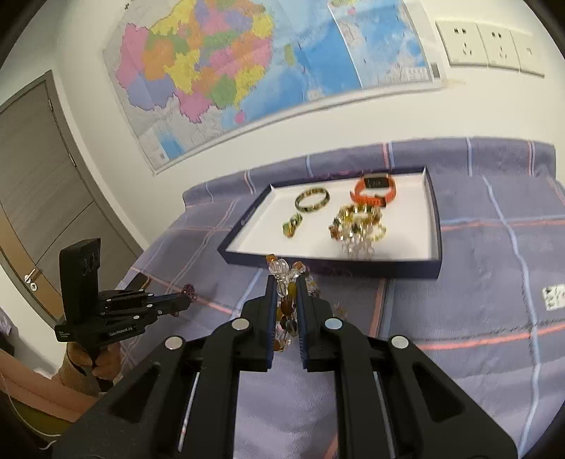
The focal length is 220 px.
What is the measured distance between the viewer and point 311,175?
454 mm

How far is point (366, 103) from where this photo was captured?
331 millimetres

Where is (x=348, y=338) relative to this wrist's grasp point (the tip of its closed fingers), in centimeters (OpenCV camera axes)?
(2.0, 0.1, -6.5)

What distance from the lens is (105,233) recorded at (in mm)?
1110

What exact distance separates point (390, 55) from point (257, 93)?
27.8cm

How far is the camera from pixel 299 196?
0.388 m

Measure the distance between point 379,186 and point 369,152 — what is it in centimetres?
9.5

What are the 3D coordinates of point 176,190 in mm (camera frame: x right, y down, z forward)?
(-420, -144, 758)

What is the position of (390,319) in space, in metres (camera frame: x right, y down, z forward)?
(0.097, 0.084, 0.170)

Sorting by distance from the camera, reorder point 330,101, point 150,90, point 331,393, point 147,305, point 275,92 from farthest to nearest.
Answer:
point 150,90
point 275,92
point 330,101
point 147,305
point 331,393

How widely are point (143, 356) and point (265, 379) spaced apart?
0.692 ft

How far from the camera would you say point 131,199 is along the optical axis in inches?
40.66

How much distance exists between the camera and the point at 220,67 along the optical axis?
14.70 inches

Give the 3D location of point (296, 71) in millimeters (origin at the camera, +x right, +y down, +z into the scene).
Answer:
(21, -296, 337)

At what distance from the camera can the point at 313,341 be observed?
68 millimetres

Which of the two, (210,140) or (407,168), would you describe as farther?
(210,140)

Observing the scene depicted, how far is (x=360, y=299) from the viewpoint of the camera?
0.659 ft

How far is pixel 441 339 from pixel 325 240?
0.193 m

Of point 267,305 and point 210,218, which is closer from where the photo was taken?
point 267,305

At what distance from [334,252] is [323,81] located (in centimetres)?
30.9

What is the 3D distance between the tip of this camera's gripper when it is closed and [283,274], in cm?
0.8

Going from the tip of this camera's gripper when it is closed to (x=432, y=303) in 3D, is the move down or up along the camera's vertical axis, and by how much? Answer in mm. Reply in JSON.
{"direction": "down", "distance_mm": 35}

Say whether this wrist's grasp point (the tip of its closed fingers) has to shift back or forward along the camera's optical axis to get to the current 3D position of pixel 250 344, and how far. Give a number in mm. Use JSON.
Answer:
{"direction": "back", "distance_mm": 61}

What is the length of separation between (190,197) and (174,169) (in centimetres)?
12.7

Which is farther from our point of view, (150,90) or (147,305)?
(150,90)

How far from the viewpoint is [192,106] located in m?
0.473

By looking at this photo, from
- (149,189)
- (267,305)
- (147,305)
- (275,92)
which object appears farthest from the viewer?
(149,189)
